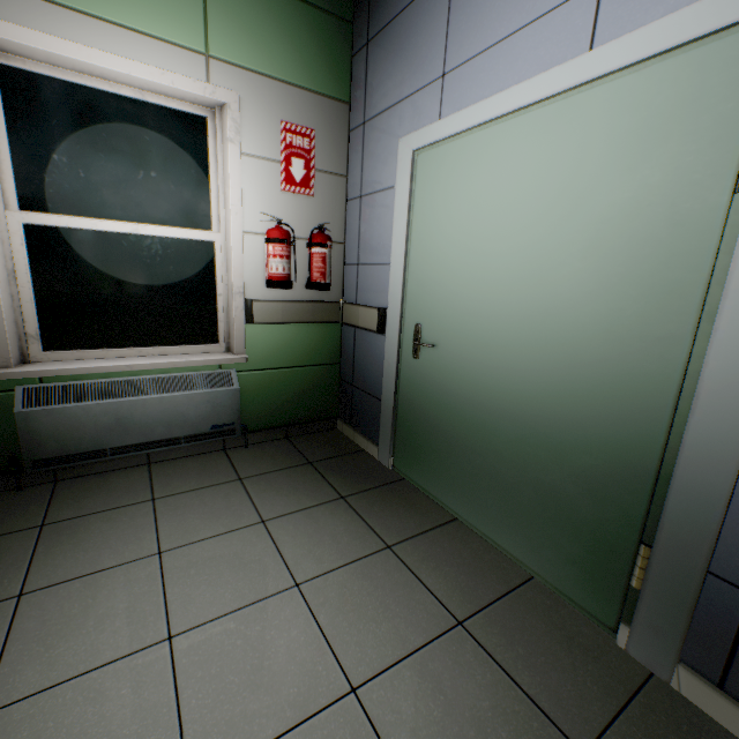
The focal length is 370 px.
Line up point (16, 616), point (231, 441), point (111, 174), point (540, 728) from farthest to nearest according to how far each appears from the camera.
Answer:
point (231, 441)
point (111, 174)
point (16, 616)
point (540, 728)

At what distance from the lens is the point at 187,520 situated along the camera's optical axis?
79.8 inches

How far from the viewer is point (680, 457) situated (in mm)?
1228

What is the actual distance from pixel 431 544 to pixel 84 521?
185cm

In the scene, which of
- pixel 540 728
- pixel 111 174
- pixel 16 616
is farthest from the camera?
pixel 111 174

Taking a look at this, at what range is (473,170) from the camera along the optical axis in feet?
6.08

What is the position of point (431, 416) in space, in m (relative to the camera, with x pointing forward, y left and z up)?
(2.28, -0.38, -0.29)

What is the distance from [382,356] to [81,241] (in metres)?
2.00

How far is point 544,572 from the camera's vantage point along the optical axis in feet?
5.59

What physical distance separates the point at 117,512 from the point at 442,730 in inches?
74.9

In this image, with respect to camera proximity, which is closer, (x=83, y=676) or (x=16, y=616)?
(x=83, y=676)

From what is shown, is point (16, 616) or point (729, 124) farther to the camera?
point (16, 616)

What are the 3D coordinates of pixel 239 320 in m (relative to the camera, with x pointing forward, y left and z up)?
(2.68, 0.94, 0.36)

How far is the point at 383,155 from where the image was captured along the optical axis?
2482 millimetres

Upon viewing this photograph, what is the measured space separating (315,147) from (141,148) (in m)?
1.13

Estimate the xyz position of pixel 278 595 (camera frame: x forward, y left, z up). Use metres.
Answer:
(1.59, 0.39, -0.97)

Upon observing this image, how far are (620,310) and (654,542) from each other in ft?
2.74

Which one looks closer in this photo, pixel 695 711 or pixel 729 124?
pixel 729 124

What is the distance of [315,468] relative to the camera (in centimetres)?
265

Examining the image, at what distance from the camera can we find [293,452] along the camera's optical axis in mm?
2873

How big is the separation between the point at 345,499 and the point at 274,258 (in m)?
1.67

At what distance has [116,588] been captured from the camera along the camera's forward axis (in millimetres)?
1575

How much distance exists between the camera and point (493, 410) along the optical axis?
6.15ft
